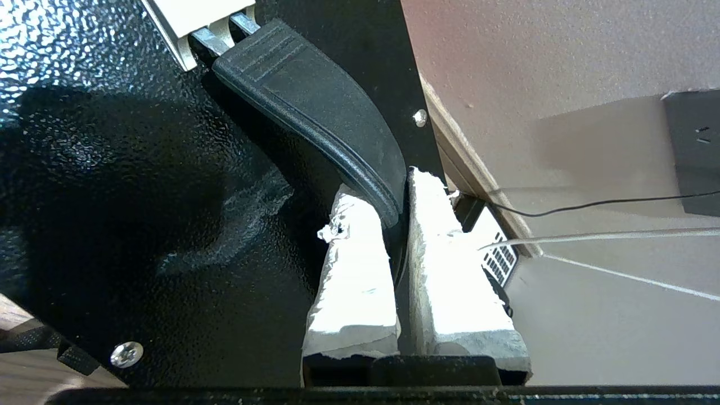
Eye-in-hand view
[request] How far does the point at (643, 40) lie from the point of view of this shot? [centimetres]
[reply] Approx. 29.8 centimetres
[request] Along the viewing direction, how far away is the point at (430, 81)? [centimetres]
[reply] Approx. 46.3 centimetres
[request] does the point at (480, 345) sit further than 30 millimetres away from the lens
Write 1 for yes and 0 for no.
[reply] 1
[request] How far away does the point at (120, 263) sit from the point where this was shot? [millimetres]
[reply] Approx. 113 millimetres
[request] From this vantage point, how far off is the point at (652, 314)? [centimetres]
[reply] Approx. 58.2 centimetres
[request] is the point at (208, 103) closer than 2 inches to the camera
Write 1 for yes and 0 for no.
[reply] 0
